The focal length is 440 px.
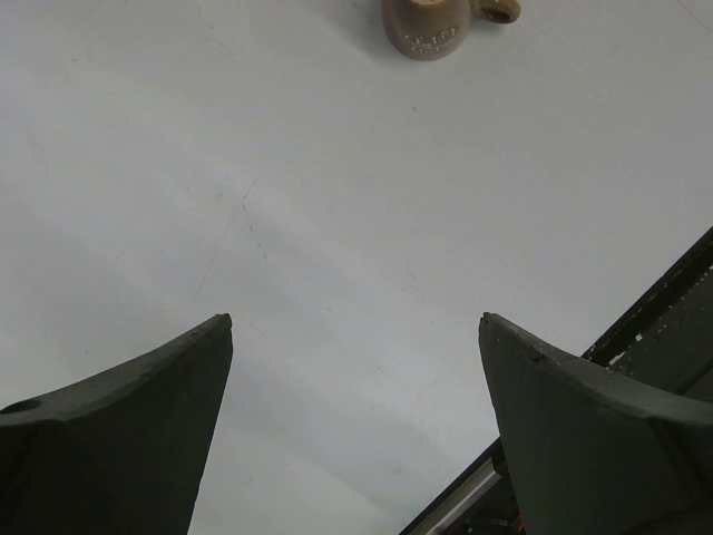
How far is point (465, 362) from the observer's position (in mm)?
382

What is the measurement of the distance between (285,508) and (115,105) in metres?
0.42

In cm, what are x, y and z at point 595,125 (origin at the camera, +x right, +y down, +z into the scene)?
(17.4, -10.8, 32.0)

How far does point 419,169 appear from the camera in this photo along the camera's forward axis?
346 mm

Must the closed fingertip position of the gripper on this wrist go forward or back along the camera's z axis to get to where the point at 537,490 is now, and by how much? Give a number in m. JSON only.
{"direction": "back", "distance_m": 0.048}

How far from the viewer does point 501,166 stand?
1.103 ft

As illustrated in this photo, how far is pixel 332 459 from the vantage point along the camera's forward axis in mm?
426

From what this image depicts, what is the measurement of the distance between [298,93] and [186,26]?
0.10 m

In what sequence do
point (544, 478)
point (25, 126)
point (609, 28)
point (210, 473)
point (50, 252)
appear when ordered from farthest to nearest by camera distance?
1. point (210, 473)
2. point (50, 252)
3. point (25, 126)
4. point (609, 28)
5. point (544, 478)

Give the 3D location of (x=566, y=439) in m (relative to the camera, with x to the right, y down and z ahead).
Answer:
(0.041, 0.034, 0.086)

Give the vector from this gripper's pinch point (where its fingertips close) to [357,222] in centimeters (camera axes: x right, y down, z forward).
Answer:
(-0.1, -5.8, 21.4)

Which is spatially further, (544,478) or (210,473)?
(210,473)

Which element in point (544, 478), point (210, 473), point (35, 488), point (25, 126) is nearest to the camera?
point (35, 488)

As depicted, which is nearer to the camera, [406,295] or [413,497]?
[406,295]

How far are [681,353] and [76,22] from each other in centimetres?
56.2

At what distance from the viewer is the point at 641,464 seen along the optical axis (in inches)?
2.51

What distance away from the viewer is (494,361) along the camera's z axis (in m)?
0.13

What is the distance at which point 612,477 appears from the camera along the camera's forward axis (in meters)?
0.07

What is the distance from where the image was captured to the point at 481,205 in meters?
0.35

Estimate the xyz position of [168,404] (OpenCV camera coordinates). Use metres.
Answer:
(-0.044, 0.031, 0.100)

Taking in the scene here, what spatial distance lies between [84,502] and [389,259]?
308 mm

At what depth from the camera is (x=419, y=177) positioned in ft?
1.14

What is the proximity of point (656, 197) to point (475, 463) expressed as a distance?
0.28 m

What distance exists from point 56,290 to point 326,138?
0.30m

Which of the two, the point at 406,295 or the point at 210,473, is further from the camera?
the point at 210,473

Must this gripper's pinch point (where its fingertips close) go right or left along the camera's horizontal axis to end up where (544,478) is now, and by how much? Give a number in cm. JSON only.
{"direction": "right", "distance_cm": 4.3}

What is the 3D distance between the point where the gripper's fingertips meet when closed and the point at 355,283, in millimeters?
227
